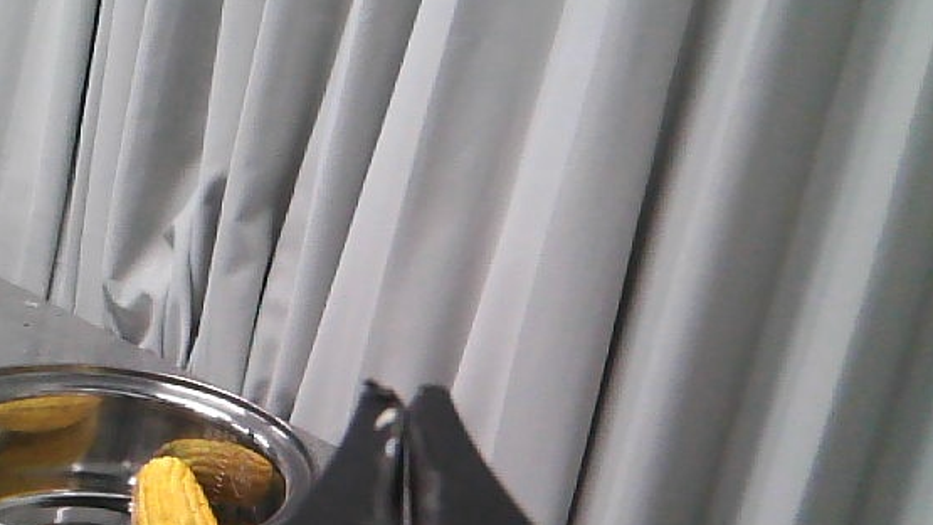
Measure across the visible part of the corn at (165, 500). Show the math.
Physical span: about 4.5 cm
Opposite edges: (133, 503), (205, 498)
Span in pixels = sqrt((205 - 133)^2 + (503 - 498)^2) = 72 px
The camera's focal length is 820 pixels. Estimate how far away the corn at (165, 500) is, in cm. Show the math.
Depth = focal length * physical span / span in pixels = 820 * 4.5 / 72 = 51.2 cm
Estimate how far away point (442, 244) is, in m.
0.840
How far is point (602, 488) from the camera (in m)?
0.749
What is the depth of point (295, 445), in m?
0.538
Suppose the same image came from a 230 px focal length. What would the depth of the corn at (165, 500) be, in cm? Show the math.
Depth = focal length * physical span / span in pixels = 230 * 4.5 / 72 = 14.4 cm
